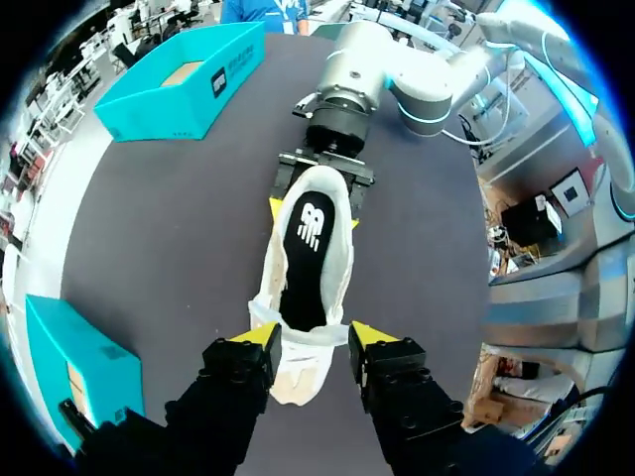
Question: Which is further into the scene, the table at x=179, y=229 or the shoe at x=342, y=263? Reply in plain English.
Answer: That would be the table.

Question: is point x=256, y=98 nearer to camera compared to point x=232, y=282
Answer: no

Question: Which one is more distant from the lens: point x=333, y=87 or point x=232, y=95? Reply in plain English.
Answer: Point x=232, y=95 is the farther one.

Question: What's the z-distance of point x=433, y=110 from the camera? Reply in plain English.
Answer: About 0.24 metres from the camera.

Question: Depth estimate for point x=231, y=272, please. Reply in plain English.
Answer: 0.28 metres from the camera.

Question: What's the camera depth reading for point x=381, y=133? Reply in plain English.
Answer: I'd say 0.39 metres.

